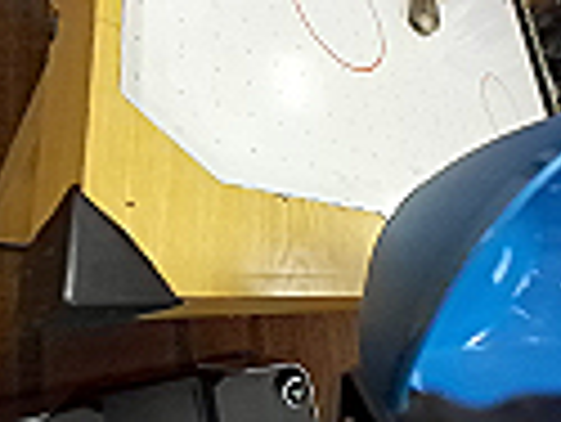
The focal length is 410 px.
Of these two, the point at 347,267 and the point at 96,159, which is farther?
the point at 347,267

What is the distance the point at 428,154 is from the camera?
0.41m

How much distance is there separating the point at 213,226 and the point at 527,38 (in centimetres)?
81.1

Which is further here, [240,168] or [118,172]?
[240,168]

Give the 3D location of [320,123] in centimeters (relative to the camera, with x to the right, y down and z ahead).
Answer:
(3.2, -6.8, 31.6)

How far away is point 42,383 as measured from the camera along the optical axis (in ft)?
2.63

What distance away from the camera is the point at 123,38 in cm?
23.1

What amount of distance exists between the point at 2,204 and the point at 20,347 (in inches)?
14.02

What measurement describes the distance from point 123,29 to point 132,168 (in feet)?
0.30

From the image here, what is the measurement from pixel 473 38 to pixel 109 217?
1.964 ft

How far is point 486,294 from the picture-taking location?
167 millimetres

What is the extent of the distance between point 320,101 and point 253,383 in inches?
24.65

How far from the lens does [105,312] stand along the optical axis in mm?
182

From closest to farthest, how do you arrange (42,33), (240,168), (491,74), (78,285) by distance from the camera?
(78,285), (240,168), (491,74), (42,33)

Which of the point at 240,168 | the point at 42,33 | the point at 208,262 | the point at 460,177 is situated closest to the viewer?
the point at 460,177

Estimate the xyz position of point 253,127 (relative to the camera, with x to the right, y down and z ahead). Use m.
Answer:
(-0.018, -0.055, 0.273)

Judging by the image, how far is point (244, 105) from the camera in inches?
10.74

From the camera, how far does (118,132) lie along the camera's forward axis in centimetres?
19.8

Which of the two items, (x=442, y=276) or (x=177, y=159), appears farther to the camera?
(x=177, y=159)

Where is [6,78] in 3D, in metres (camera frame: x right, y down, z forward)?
(-0.603, -0.293, 0.922)

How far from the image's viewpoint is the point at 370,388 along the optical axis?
100 millimetres

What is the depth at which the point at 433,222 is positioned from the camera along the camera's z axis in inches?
3.93

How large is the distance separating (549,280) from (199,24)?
24.7 cm
